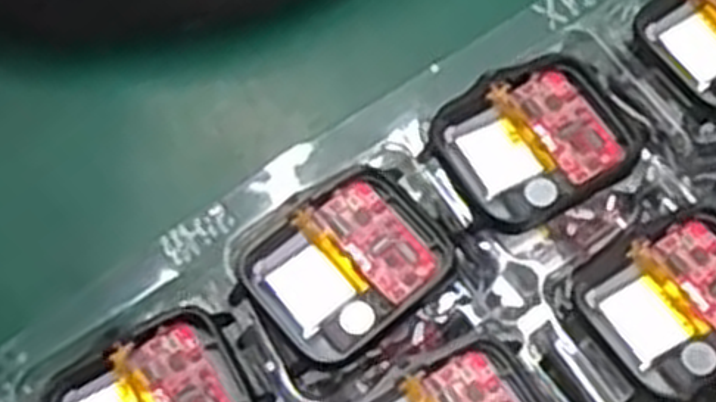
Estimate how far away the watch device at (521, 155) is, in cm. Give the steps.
Edge pixels: (456, 188), (608, 96)
Physical size: about 4.2 cm
Apparent size = sqrt((608 - 456)^2 + (188 - 96)^2) = 178 px
Focal length: about 1160 px
Distance from the camera = focal length * physical size / apparent size = 1160 * 4.2 / 178 = 27.4 cm
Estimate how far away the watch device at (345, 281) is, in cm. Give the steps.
Edge pixels: (289, 362), (441, 230)
Physical size: about 4.6 cm
Apparent size = sqrt((441 - 289)^2 + (362 - 230)^2) = 201 px
Distance from the camera = focal length * physical size / apparent size = 1160 * 4.6 / 201 = 26.5 cm
